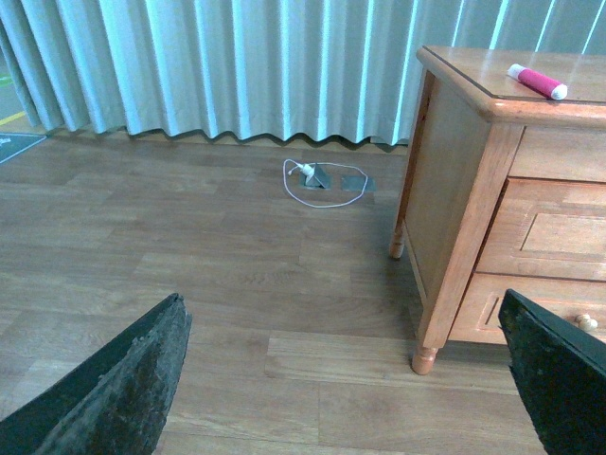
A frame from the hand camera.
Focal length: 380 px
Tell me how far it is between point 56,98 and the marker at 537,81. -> That's roughly 181.7 cm.
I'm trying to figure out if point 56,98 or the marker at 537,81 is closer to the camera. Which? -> the marker at 537,81
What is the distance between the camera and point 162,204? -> 121.7 cm, roughly.
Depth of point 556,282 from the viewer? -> Looks like 54.6 cm.
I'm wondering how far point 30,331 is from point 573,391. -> I'd say 95.0 cm.
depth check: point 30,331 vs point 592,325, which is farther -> Looks like point 30,331.
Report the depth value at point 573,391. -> 7.4 cm from the camera.
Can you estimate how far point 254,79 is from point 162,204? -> About 67.8 cm, straight-line.
